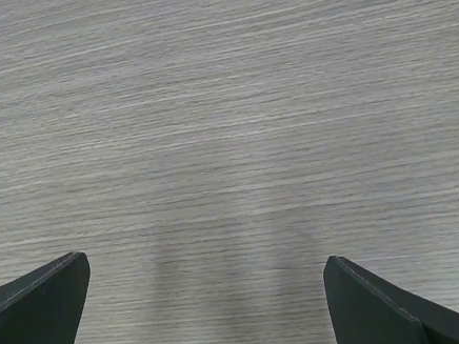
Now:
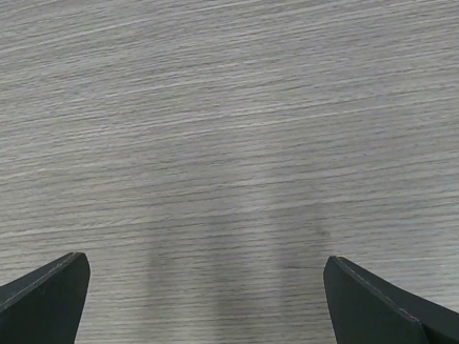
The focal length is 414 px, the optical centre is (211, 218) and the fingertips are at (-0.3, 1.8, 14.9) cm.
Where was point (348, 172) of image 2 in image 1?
[327, 177]
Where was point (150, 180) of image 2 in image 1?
[140, 189]
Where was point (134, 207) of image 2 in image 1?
[126, 215]
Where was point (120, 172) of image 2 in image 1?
[112, 182]
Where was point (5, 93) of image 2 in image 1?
[4, 111]
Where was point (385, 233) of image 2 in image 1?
[363, 233]
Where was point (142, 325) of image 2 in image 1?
[135, 327]
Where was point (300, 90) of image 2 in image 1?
[280, 102]
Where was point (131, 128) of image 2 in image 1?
[122, 141]
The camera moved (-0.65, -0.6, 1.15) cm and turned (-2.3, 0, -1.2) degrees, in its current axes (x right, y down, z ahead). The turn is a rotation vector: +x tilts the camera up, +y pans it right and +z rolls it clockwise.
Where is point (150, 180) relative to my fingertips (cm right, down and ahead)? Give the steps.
In image 1: (140, 189)
Lens distortion: small
With the camera's turn undone = (140, 189) rotated by (2.3, 0, 1.2) degrees = (141, 171)
Disparity in x = 141 - 150 = -9 px, too small to triangulate
Estimated depth ≈ 22.4 cm
Right of the camera = (x - centre x) * depth / focal length = (150 - 211) * 22.4 / 414 = -3.3 cm
Down from the camera = (y - centre y) * depth / focal length = (180 - 218) * 22.4 / 414 = -2.1 cm
Offset = (right, down, depth) - fingertips = (-3.3, -2.1, 22.4) - (-0.3, 1.8, 14.9) = (-3.0, -3.9, 7.5) cm
Would closing now pinch that exact spot? no
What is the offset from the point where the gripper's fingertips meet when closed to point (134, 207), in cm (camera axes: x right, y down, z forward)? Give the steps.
In image 1: (126, 215)
Lens distortion: small
With the camera's turn undone = (126, 215) rotated by (2.3, 0, 1.2) degrees = (126, 197)
Disparity in y = 197 - 207 = -10 px
Pixels from centre = 197 - 218 = -21 px
Depth = (focal length * move down - pixels from centre * move ahead) / disparity = (414 * (-0.6) - (-21) * 1.15) / (-10) = (-248.4 - (-24.15)) / (-10) = -224.25 / (-10) = 22.4 cm
Right of the camera = (x - centre x) * depth / focal length = (134 - 211) * 22.4 / 414 = -4.2 cm
Down from the camera = (y - centre y) * depth / focal length = (207 - 218) * 22.4 / 414 = -0.6 cm
Offset = (right, down, depth) - fingertips = (-4.2, -0.6, 22.4) - (-0.3, 1.8, 14.9) = (-3.9, -2.4, 7.5) cm
Would closing now pinch that exact spot? no
